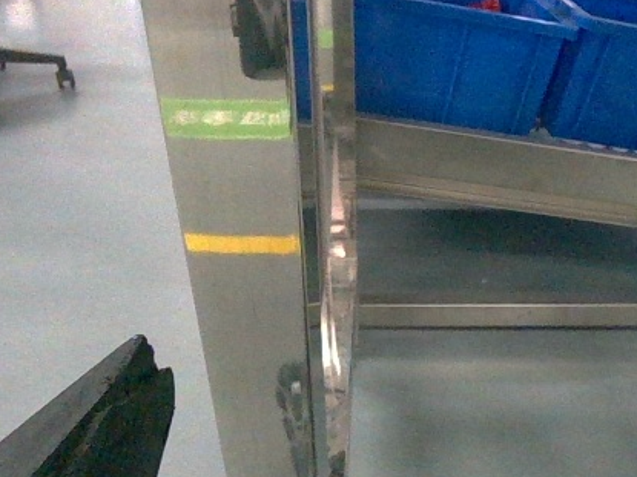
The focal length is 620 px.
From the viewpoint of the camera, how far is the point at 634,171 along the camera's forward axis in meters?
0.823

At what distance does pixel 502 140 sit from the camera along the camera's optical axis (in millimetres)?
812

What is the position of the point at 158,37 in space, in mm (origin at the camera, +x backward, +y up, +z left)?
(-166, 53, 42)

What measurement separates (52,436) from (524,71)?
0.828 meters

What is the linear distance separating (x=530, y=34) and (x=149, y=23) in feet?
2.370

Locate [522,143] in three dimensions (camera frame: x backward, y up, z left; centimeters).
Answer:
(-81.3, 12.8, -27.4)

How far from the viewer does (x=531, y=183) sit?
843 mm

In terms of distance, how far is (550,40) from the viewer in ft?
2.556

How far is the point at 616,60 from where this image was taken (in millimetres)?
793

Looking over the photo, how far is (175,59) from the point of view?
16.9cm

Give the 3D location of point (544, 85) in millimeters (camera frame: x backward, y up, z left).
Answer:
(-814, 209, -305)

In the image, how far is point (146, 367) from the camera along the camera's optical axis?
0.097 meters

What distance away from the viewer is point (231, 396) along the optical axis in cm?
23.1

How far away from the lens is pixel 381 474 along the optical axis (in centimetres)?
74.1
